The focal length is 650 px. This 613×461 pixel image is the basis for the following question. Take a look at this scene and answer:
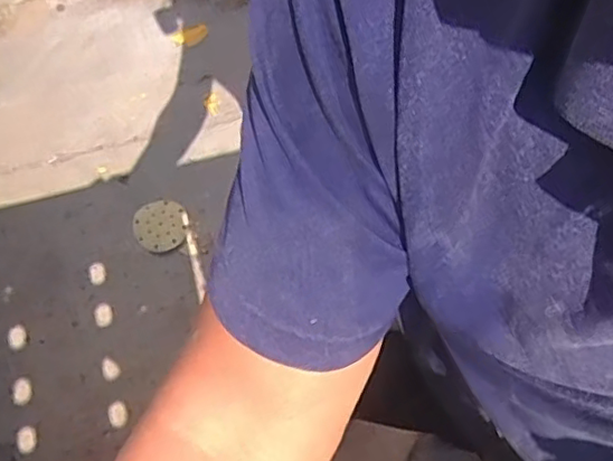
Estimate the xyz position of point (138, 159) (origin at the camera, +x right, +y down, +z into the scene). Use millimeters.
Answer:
(-430, -181, 1654)

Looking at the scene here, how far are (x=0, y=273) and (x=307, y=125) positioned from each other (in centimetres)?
146.0

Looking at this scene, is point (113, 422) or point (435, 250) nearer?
point (435, 250)

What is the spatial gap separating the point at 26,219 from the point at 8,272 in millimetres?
142

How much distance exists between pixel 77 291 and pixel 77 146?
388 mm

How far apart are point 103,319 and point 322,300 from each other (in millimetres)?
1328

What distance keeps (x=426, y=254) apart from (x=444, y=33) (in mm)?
89

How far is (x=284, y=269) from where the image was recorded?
0.268m

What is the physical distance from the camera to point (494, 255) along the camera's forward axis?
0.257 metres

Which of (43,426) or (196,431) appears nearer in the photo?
(196,431)

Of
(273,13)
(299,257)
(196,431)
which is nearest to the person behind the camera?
(273,13)

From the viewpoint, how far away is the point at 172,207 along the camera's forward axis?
5.203ft

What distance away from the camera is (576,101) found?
17.1cm

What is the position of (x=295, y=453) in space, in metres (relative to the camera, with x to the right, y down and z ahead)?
(-0.005, 0.112, 0.324)

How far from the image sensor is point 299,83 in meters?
0.235

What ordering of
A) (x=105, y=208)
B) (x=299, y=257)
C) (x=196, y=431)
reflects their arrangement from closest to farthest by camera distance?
(x=299, y=257), (x=196, y=431), (x=105, y=208)

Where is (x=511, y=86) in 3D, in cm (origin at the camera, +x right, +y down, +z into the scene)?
(6.1, -4.3, 19.4)

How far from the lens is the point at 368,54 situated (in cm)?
20.5

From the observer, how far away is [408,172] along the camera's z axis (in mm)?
223

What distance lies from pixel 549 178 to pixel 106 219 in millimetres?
1472

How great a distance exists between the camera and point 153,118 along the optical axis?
1.706 m

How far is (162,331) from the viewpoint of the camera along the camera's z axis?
4.941 ft

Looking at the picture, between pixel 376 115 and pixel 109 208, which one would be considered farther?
pixel 109 208
